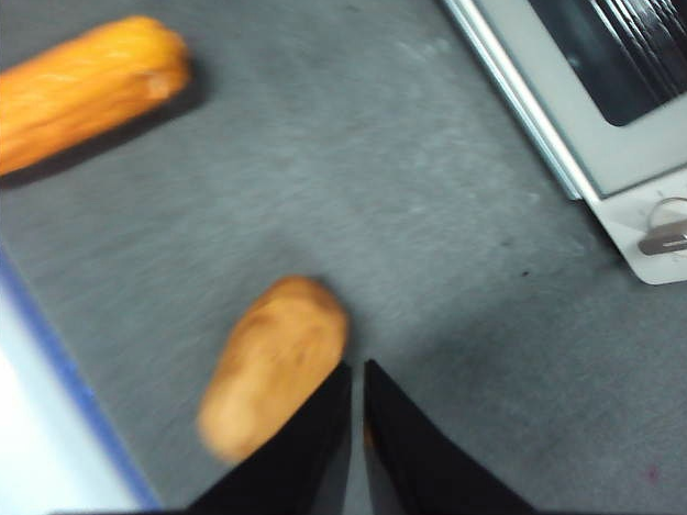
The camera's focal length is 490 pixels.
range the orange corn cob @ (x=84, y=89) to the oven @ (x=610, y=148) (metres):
0.288
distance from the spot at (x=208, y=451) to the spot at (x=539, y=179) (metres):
0.276
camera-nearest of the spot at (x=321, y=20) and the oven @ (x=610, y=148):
oven @ (x=610, y=148)
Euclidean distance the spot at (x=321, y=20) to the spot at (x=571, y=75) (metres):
0.162
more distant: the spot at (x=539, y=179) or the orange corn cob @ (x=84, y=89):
spot at (x=539, y=179)
